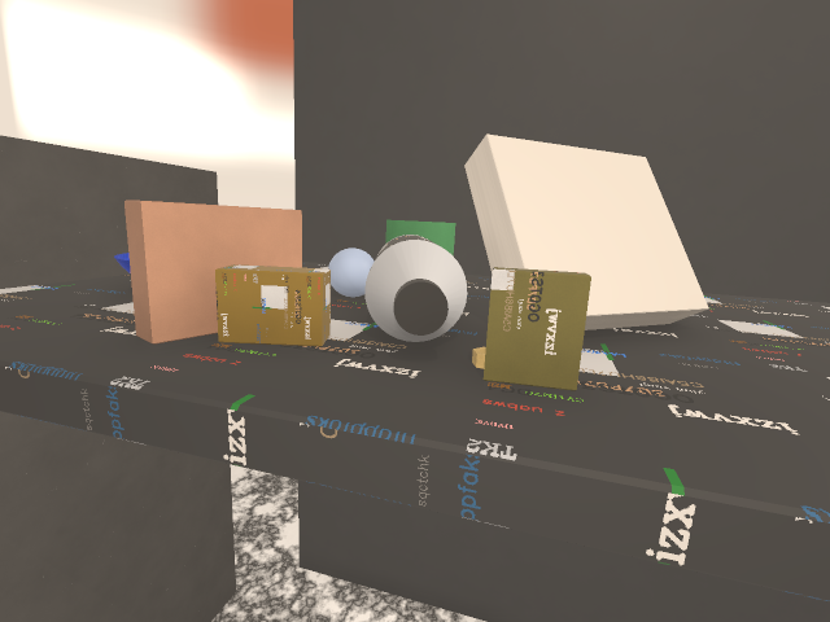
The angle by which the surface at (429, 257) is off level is 34°.
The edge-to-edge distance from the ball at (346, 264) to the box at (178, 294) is 7.6 cm.
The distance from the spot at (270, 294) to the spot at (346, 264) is 16.2 cm.
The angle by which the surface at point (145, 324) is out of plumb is 0°.
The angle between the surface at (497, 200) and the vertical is 1°.
